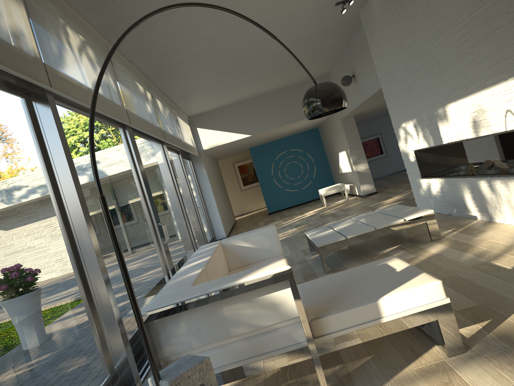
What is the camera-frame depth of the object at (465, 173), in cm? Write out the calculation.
Opposite edges: (456, 173), (472, 172)
True span parallel to the image plane ~ 19.7 cm
Apparent span = sqrt((472 - 456)**2 + (173 - 172)**2) = 16 px
Focal length ~ 450 px
Depth = focal length * true span / apparent span = 450 * 19.7 / 16 = 554.1 cm
